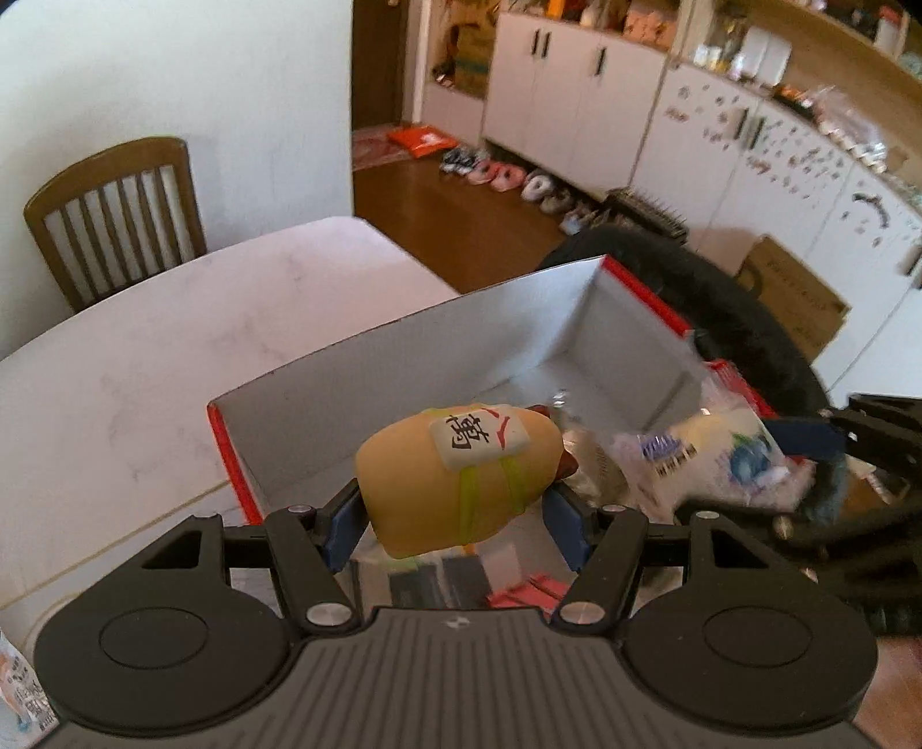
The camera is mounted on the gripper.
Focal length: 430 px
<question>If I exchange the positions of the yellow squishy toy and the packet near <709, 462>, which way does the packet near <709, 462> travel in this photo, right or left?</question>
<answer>left</answer>
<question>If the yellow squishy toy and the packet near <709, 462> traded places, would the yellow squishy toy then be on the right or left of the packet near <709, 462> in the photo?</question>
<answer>right</answer>
